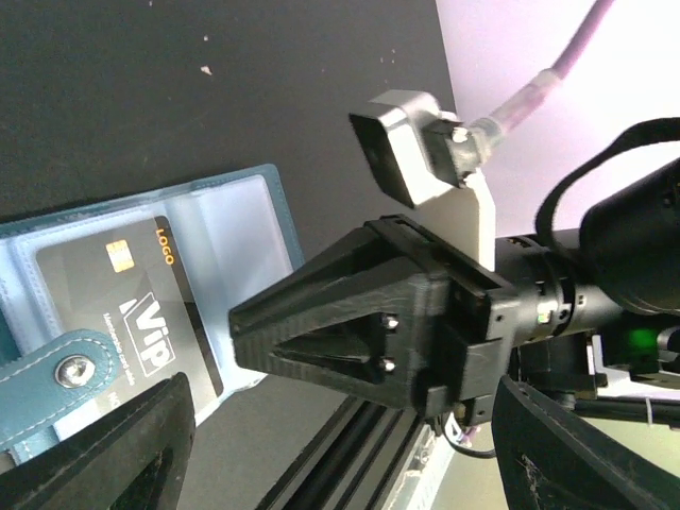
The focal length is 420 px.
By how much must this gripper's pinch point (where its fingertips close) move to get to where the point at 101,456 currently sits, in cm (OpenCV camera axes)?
(-3.7, -0.3, -3.3)

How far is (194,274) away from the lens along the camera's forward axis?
18.5 centimetres

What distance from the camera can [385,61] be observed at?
420mm

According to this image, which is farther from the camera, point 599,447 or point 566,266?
point 566,266

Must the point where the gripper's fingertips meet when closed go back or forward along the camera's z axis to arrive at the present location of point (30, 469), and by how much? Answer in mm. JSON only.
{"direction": "back", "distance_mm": 38}

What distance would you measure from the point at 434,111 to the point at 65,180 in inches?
5.45

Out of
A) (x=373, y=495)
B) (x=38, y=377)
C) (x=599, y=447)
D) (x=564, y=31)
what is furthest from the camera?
(x=564, y=31)

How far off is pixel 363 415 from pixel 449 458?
194 millimetres

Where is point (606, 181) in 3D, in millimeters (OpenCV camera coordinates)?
(398, -116, 621)

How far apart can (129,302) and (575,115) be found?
671 mm

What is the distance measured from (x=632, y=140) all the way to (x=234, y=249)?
0.594 ft

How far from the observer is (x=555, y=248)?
0.20 metres

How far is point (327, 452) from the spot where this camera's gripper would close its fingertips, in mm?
205

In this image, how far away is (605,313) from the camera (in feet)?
0.67

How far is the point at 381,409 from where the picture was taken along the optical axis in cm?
34.6

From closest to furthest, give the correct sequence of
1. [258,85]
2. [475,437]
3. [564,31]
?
[258,85]
[475,437]
[564,31]

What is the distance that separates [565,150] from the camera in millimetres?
637

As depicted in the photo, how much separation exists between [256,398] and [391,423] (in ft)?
0.57

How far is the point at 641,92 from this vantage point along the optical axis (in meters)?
0.57

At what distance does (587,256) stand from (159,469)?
18.1cm

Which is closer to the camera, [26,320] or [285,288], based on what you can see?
[26,320]

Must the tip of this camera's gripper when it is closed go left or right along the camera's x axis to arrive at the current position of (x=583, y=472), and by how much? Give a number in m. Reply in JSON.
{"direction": "right", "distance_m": 0.036}

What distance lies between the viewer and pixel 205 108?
213 millimetres

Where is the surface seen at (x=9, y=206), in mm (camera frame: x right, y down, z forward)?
(-110, -17, 137)

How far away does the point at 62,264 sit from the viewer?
13.7 cm

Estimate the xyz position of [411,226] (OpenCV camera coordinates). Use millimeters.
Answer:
(35, -16, 209)

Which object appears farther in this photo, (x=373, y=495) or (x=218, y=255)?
(x=373, y=495)
